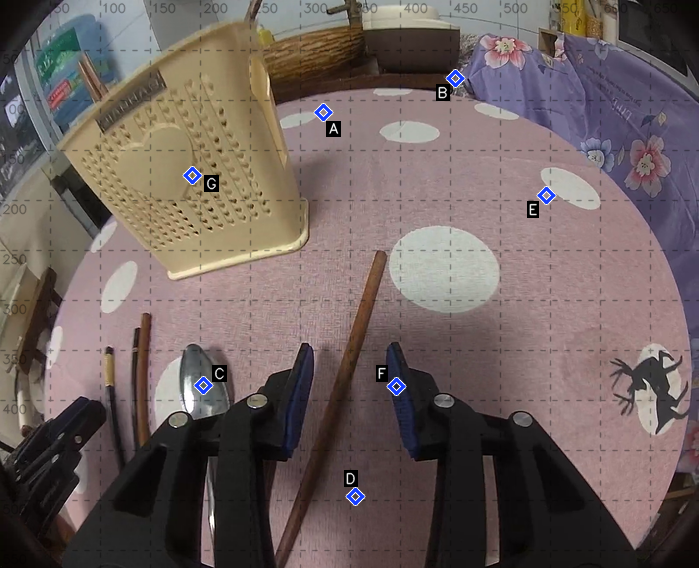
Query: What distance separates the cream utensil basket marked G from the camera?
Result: 127 millimetres from the camera.
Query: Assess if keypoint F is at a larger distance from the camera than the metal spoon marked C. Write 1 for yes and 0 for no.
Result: 0
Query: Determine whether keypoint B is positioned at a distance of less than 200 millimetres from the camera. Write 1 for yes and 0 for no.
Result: 0
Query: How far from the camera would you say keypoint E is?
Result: The camera is 183 millimetres from keypoint E.
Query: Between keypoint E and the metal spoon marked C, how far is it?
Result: About 294 millimetres, straight-line.
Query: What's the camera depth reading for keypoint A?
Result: I'd say 361 millimetres.
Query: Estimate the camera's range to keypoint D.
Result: Somewhere near 95 millimetres.
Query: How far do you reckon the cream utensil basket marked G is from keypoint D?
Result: 188 millimetres
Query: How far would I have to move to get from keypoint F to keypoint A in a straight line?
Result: Just about 410 millimetres.
